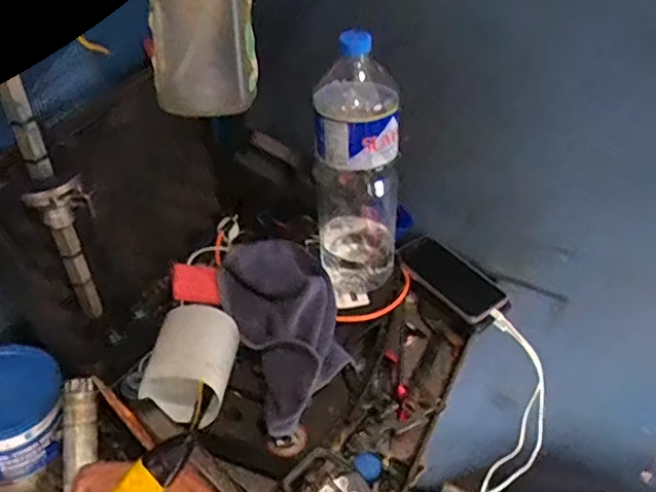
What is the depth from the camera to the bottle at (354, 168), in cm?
71.0
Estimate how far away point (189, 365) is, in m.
0.621
